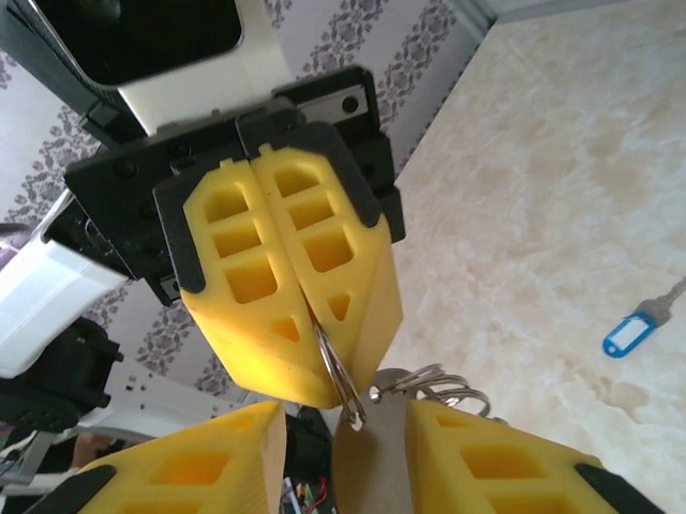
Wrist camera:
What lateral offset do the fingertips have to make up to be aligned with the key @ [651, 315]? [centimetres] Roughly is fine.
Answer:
right: 27
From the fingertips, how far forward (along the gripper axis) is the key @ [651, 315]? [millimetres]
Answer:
237
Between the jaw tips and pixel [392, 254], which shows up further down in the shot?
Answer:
the jaw tips
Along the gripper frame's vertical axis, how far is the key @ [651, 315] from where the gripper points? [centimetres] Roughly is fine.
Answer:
down: 13
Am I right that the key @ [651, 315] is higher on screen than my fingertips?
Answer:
yes
